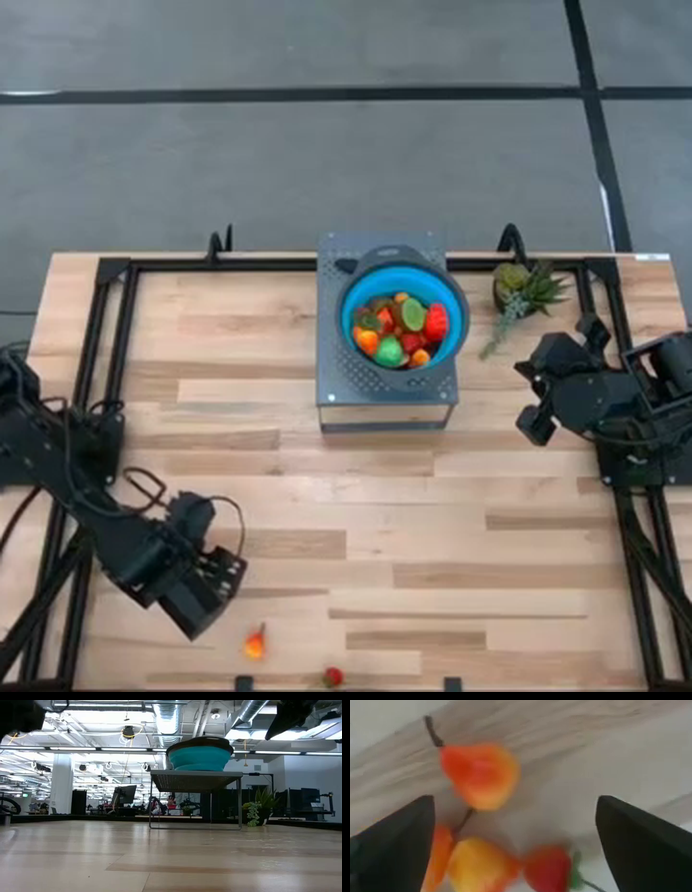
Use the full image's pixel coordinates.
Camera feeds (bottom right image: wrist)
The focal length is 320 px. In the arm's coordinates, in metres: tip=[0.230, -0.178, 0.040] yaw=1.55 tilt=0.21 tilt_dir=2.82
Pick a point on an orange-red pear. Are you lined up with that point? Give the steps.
Orange-red pear: at (480, 773)
Going straight down, the gripper lands at: (510, 786)
Offset right in the picture ≈ -0.013 m
Offset up in the picture ≈ 0.007 m
Picture right, in the arm's axes = (cos(yaw), sin(yaw)) = (cos(1.55), sin(1.55)) = (0.021, 1.000)
Picture up, in the arm's axes = (-sin(yaw), cos(yaw)) = (-1.000, 0.021)
Move = offset right × picture right + offset up × picture up = -0.013 × (0.021, 1.000) + 0.007 × (-1.000, 0.021) = (-0.007, -0.013) m
Goal = tip + move = (0.230, -0.178) + (-0.007, -0.013) = (0.223, -0.191) m
Length of the move = √((-0.007)² + (-0.013)²) = 0.015 m
Lined up (within 0.02 m)? 0.015 < 0.02, so yes
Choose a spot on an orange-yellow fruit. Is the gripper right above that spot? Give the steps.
Orange-yellow fruit: at (475, 869)
Going straight down, the gripper lands at: (510, 786)
Offset right in the picture ≈ -0.015 m
Offset up in the picture ≈ -0.037 m
Picture right, in the arm's axes = (cos(yaw), sin(yaw)) = (cos(1.55), sin(1.55)) = (0.021, 1.000)
Picture up, in the arm's axes = (-sin(yaw), cos(yaw)) = (-1.000, 0.021)
Move = offset right × picture right + offset up × picture up = -0.015 × (0.021, 1.000) + (-0.037) × (-1.000, 0.021) = (0.037, -0.016) m
Goal = tip + move = (0.230, -0.178) + (0.037, -0.016) = (0.267, -0.194) m
Length of the move = √(0.037² + (-0.016)²) = 0.040 m
Lined up (within 0.02 m)? 0.040 ≥ 0.02, so no
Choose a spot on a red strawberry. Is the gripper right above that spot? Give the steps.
Red strawberry: at (550, 871)
Going straight down, the gripper lands at: (510, 786)
Offset right in the picture ≈ 0.020 m
Offset up in the picture ≈ -0.042 m
Picture right, in the arm's axes = (cos(yaw), sin(yaw)) = (cos(1.55), sin(1.55)) = (0.021, 1.000)
Picture up, in the arm's axes = (-sin(yaw), cos(yaw)) = (-1.000, 0.021)
Move = offset right × picture right + offset up × picture up = 0.020 × (0.021, 1.000) + (-0.042) × (-1.000, 0.021) = (0.042, 0.019) m
Goal = tip + move = (0.230, -0.178) + (0.042, 0.019) = (0.272, -0.159) m
Length of the move = √(0.042² + 0.019²) = 0.046 m
Lined up (within 0.02 m)? 0.046 ≥ 0.02, so no
